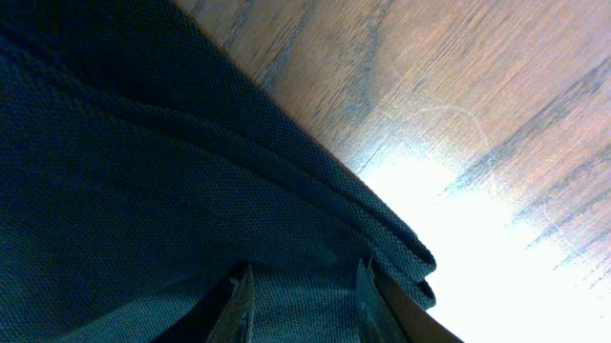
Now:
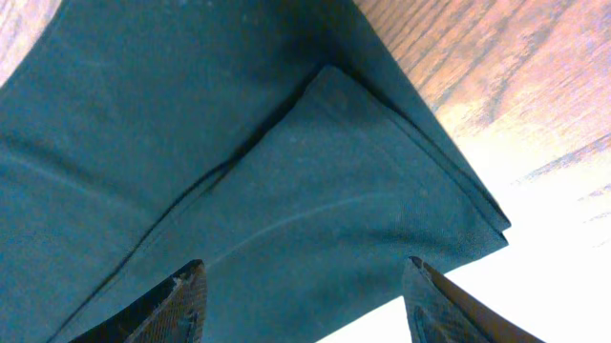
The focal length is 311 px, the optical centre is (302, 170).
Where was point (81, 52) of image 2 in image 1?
out of view
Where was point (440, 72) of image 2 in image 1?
[249, 28]
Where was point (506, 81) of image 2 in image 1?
[377, 30]
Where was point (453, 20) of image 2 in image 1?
out of view
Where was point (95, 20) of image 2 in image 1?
out of view
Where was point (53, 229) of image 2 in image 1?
out of view
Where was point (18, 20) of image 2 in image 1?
out of view
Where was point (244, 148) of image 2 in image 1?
out of view
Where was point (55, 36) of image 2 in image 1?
out of view
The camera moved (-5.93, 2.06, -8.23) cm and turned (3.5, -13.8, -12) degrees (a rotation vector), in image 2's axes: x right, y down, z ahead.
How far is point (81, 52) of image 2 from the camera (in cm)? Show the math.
Match in image 1: out of view, so can't triangulate
Estimated depth: about 20.5 cm
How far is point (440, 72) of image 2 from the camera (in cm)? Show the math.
Match in image 1: (249, 28)
Lens distortion: small
With the camera's turn undone = (249, 28) rotated by (-3.5, 13.8, 12) degrees = (352, 50)
Parallax in x = 352 - 440 = -88 px
Pixels from centre = 352 - 302 = 50 px
Depth = (focal length * move right - pixels from centre * move ahead) / parallax = (311 * (-5.93) - 50 * (-8.23)) / (-88) = (-1844.23 - (-411.5)) / (-88) = -1432.73 / (-88) = 16.3 cm
